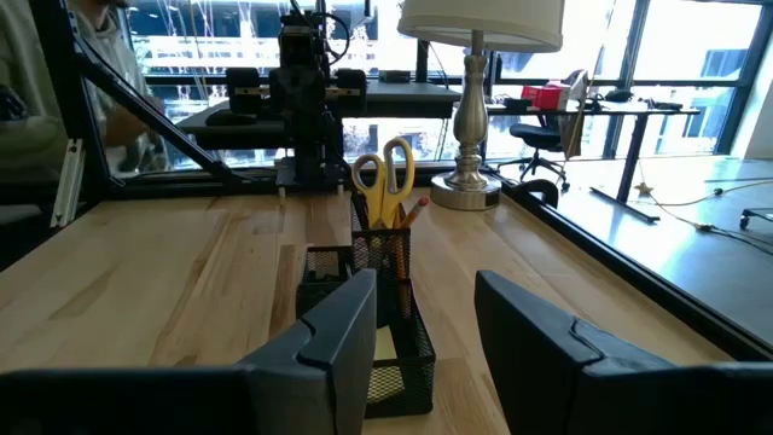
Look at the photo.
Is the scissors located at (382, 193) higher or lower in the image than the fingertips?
The scissors located at (382, 193) is higher in the image.

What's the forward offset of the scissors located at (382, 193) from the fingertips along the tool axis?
294 millimetres more.

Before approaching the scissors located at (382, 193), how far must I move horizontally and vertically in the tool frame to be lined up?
Shift 25 millimetres to the left and 63 millimetres down.

